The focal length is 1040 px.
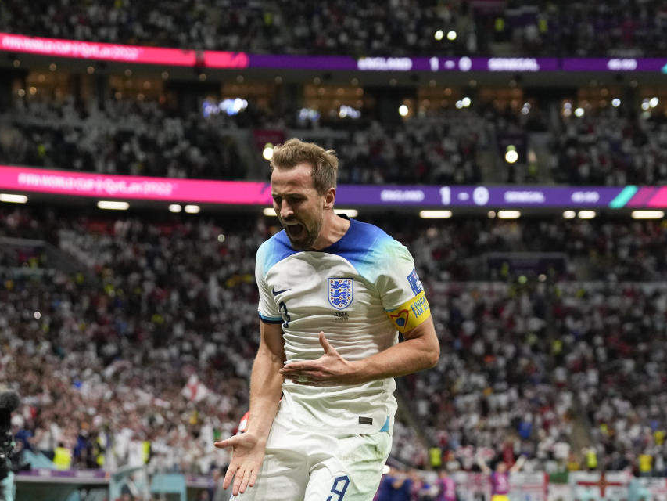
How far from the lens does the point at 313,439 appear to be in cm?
450

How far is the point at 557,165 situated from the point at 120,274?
1698 cm

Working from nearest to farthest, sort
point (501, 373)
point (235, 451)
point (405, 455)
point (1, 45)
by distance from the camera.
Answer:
point (235, 451)
point (405, 455)
point (501, 373)
point (1, 45)

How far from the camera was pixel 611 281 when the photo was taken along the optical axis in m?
35.3

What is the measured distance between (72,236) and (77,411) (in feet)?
46.6

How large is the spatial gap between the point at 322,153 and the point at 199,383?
21075mm

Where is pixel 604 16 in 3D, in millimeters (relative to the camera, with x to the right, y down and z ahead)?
(10831, -9344, 41568)

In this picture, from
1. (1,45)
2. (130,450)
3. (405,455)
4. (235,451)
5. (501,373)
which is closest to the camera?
(235,451)

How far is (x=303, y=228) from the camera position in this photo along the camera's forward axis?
14.6ft

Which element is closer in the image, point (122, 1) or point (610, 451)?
point (610, 451)

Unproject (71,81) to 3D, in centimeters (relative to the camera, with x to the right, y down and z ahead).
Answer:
(-1016, -657, 4022)

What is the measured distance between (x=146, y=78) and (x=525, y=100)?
51.6 ft

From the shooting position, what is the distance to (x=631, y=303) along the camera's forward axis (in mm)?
33783

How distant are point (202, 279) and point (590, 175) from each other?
1503 cm

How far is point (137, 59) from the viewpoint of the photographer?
123 feet

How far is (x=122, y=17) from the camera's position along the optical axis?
38.1 metres

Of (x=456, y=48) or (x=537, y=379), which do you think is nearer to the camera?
(x=537, y=379)

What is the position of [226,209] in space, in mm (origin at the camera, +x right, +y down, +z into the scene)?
(-4018, -1539, 38893)

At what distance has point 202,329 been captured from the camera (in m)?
30.5

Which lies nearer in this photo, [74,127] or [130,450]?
[130,450]

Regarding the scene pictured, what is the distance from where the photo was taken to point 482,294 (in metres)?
34.3

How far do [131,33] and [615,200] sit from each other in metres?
18.5

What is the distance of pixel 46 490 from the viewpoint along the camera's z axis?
14.8m
